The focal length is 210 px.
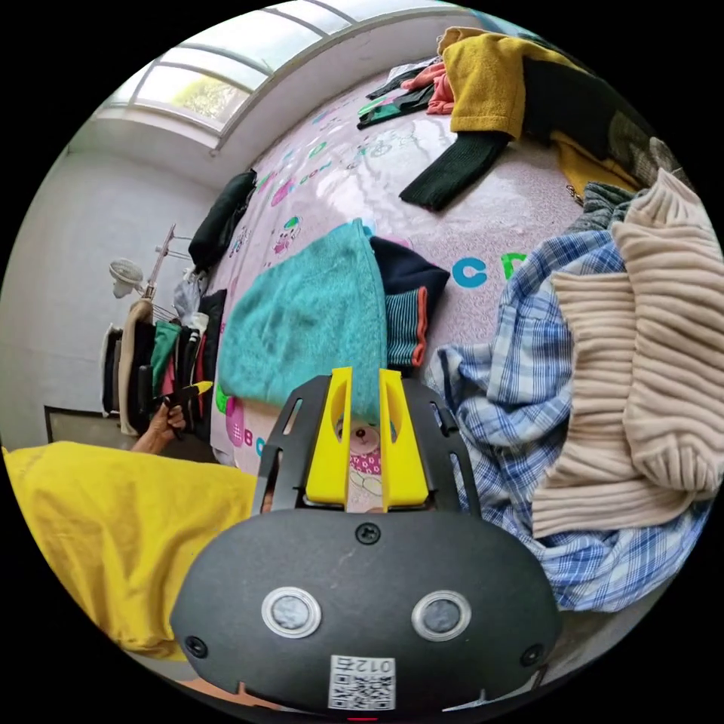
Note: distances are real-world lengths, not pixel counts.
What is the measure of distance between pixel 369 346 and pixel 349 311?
5.7cm

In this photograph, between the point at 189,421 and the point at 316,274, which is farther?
the point at 189,421

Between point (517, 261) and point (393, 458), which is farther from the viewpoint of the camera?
point (517, 261)

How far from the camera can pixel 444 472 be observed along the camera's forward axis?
64mm

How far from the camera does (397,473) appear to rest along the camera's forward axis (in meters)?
0.07

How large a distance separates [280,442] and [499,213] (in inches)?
11.61

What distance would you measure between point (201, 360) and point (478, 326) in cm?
72.3

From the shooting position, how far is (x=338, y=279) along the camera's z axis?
0.25m

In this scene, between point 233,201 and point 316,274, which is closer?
point 316,274

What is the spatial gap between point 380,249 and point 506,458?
253 mm

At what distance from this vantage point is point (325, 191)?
36.4cm

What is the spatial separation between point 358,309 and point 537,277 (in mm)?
176

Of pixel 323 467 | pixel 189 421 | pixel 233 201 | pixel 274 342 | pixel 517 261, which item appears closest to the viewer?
pixel 323 467

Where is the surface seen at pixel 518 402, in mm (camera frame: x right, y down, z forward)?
(114, 24, 130)

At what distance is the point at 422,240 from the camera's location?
8.91 inches

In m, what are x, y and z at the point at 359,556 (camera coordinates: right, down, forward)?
(-0.001, 0.044, 0.038)

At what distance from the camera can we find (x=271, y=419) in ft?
1.11

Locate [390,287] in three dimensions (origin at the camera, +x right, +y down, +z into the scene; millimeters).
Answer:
(29, -87, 216)

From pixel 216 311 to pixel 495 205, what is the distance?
0.74 meters

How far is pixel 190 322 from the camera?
56.0 centimetres

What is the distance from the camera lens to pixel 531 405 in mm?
123

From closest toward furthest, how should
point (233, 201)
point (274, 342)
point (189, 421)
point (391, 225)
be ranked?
point (391, 225)
point (274, 342)
point (189, 421)
point (233, 201)

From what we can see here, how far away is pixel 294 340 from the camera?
0.29 meters
